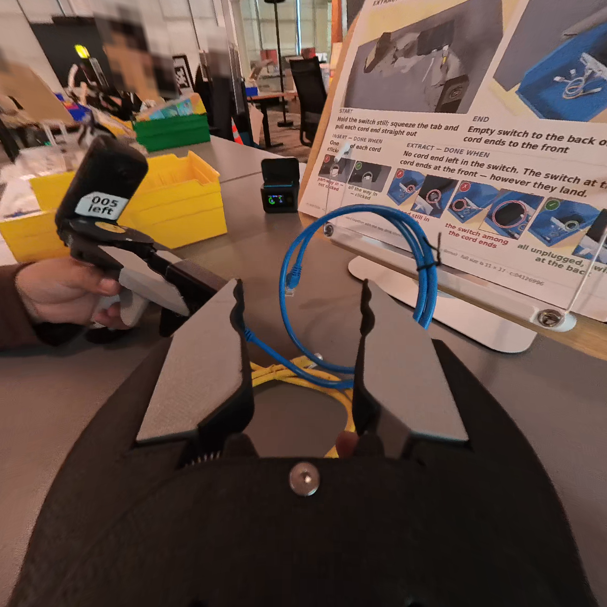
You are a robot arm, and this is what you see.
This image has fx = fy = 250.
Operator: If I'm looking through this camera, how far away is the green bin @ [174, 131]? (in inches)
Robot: 40.8in.
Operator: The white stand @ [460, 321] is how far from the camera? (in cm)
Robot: 28.3cm.
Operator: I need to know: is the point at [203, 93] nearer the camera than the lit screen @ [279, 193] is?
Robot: Nope.
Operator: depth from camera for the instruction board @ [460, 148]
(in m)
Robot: 0.206m.
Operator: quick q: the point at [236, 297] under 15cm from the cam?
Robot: Yep.
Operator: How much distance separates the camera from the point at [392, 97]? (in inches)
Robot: 9.3in.
